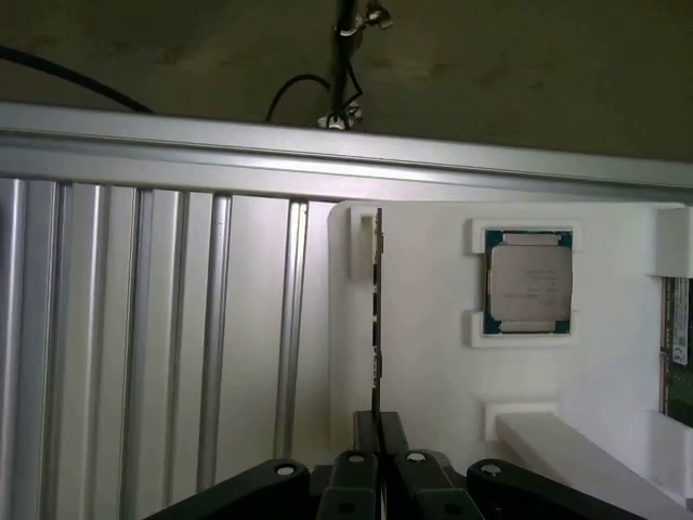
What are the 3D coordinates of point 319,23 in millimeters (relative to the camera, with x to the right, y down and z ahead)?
(-65, -612, 1070)

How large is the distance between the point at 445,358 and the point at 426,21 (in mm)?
1121

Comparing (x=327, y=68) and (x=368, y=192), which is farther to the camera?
(x=327, y=68)

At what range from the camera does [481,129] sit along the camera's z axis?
1.099m

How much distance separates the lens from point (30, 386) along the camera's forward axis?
21.5 centimetres

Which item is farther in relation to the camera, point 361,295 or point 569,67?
point 569,67

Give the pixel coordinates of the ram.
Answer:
[377,314]

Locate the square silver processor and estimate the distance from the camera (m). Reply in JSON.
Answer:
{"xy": [528, 282], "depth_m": 0.209}

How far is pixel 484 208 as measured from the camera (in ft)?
0.723

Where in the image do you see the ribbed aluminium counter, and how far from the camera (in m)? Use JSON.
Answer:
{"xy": [141, 347], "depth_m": 0.220}

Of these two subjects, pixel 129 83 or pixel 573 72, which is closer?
pixel 129 83

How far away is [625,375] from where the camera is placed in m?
0.227

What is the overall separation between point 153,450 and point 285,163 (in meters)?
0.165

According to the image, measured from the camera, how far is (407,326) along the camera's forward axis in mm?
219

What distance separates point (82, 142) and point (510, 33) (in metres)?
1.198

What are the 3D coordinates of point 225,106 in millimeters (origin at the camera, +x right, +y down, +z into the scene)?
(-297, -393, 1053)

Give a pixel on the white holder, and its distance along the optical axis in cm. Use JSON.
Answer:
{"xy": [433, 358], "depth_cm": 22.0}

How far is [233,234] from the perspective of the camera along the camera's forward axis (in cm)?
22.2

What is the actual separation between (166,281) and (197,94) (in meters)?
0.972

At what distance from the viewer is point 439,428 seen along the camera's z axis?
0.725ft

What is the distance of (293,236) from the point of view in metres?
0.225
